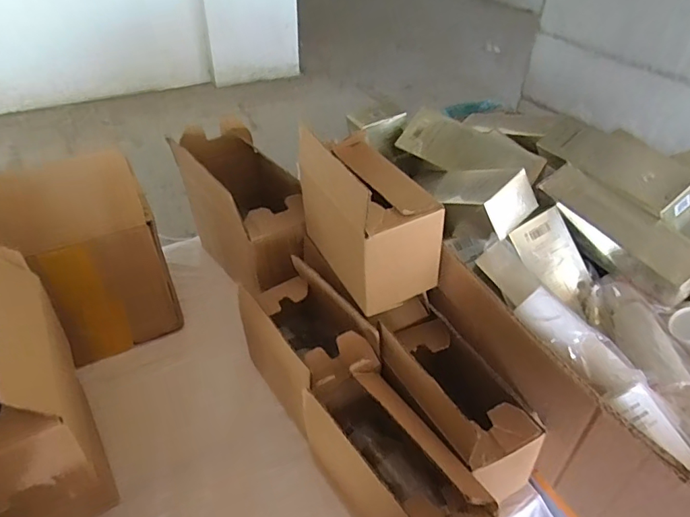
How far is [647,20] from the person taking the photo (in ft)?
2.56

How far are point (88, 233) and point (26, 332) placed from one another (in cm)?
21.0

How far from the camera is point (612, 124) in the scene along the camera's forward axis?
882mm

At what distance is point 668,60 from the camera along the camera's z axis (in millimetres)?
773

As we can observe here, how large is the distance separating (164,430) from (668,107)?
91.2cm

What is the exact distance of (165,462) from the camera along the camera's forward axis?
23.18 inches

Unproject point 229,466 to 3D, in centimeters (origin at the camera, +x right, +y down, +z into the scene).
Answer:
(-13.8, 24.9, 58.2)

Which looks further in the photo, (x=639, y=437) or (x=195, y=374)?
(x=195, y=374)

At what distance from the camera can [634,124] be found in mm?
844

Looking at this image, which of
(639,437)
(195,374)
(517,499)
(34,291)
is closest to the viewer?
(639,437)

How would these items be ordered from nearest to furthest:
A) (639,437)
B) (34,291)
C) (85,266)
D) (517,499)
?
1. (639,437)
2. (34,291)
3. (517,499)
4. (85,266)

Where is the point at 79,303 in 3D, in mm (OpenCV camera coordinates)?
(-347, 60, 642)

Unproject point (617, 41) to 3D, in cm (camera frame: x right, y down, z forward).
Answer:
(47.8, -38.1, 83.4)

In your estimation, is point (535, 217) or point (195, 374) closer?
point (535, 217)

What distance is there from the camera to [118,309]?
0.67 meters

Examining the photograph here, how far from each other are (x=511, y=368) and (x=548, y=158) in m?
0.29

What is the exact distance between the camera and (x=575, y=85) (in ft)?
3.04

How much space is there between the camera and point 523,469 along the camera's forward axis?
55.5 cm

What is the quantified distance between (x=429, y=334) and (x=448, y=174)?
224mm

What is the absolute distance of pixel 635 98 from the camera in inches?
32.31

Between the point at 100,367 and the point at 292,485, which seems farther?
the point at 100,367

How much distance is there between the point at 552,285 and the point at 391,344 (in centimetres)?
20.9

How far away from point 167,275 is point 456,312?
1.310 feet
